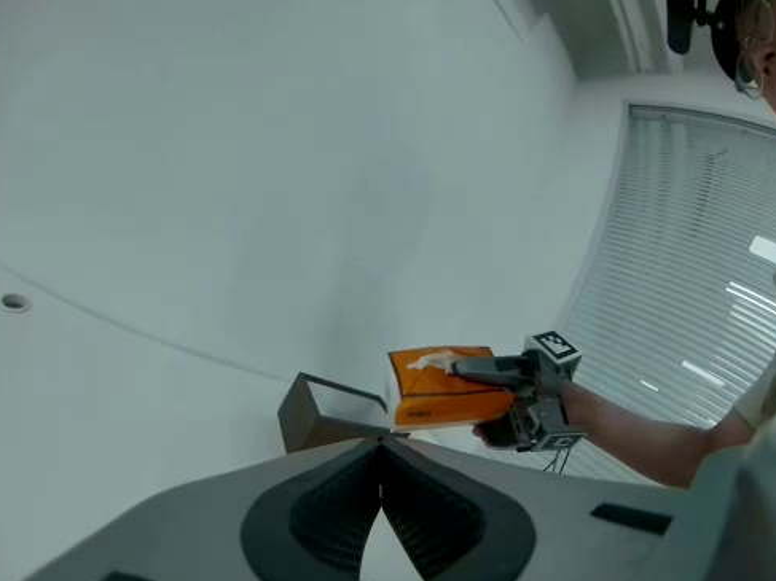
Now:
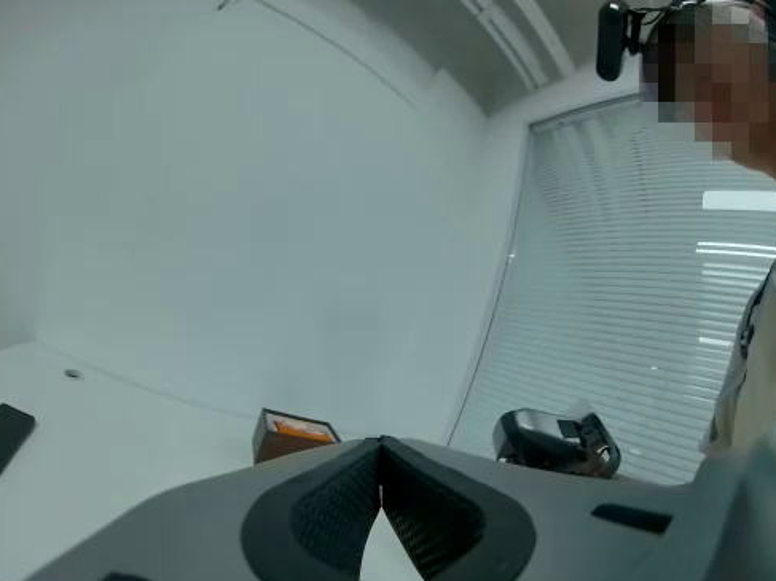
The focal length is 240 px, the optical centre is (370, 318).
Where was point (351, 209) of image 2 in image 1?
[447, 126]
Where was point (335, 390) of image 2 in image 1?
[381, 356]
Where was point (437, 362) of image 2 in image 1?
[497, 339]
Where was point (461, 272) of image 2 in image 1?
[539, 242]
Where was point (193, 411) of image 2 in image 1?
[190, 370]
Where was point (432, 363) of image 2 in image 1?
[491, 340]
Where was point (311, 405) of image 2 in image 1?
[349, 371]
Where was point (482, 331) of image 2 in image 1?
[560, 317]
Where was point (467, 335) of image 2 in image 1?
[542, 316]
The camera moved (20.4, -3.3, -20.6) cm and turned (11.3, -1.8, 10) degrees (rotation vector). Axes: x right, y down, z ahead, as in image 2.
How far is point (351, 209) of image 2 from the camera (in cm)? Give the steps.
In image 1: (447, 126)
Lens distortion: too large to triangulate
Depth by eye ≈ 80.5 cm
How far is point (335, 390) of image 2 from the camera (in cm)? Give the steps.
In image 1: (381, 356)
Lens distortion: small
With the camera's turn undone = (381, 356) rotated by (-11.3, 1.8, -10) degrees = (400, 403)
Parallax in x = 400 − 335 = 65 px
Pixels from centre = 400 − 370 = 30 px
Depth = (focal length × move right − pixels from centre × move ahead) ÷ parallax = (240 × 20.4 − 30 × (-20.6)) ÷ 65 = (4896 − (-618)) ÷ 65 = 5514 ÷ 65 = 84.8 cm
